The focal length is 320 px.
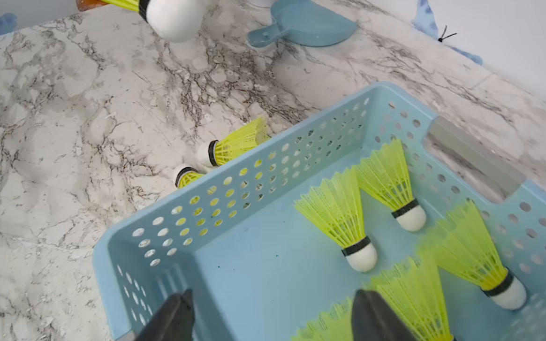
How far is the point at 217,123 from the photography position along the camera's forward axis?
0.390 metres

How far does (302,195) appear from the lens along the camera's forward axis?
28.1 cm

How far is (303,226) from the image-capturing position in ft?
1.027

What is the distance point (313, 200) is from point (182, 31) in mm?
186

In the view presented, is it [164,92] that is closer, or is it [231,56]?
[164,92]

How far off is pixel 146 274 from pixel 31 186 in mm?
176

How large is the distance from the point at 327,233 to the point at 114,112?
0.975 feet

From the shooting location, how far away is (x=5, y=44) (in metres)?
0.465

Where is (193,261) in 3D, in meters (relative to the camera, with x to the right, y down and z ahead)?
(-0.071, 0.074, 0.289)

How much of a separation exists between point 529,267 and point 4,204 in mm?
483

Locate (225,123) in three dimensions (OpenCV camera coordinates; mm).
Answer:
(-59, -57, 390)

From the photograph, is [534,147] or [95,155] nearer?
[95,155]

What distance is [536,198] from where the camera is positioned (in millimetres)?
246

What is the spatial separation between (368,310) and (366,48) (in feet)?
1.542

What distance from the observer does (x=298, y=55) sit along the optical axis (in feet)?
1.560

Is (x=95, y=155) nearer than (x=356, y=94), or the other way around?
(x=356, y=94)

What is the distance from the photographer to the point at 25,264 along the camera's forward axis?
0.938 feet

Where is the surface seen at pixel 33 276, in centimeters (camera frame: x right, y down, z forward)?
(-21.0, 8.5, 28.1)

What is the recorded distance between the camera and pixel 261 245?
30.1cm

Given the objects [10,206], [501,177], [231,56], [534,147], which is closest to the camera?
[501,177]

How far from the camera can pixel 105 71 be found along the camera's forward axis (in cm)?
43.9

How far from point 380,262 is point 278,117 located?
0.194 meters

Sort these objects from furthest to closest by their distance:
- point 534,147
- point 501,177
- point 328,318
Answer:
point 534,147 > point 501,177 > point 328,318
